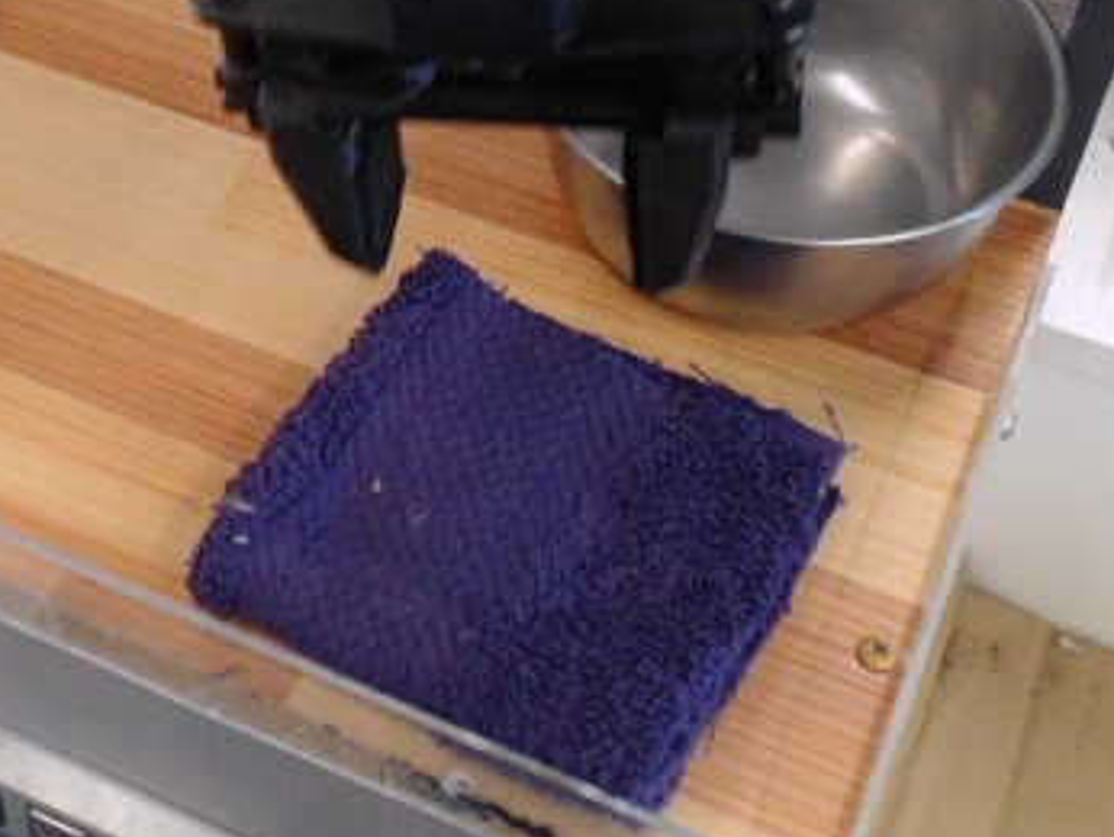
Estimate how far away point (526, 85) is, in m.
0.33
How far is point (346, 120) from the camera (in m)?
0.34
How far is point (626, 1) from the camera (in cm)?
31.6
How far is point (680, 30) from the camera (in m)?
0.31
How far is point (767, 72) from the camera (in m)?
0.32
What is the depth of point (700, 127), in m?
0.32
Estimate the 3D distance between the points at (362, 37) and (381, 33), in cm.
0.3
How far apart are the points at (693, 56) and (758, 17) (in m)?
0.01
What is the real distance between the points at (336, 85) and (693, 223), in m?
0.07
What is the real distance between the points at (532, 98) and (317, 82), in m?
0.04
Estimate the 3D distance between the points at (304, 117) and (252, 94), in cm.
1.7
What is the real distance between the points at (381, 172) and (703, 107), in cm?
7.1
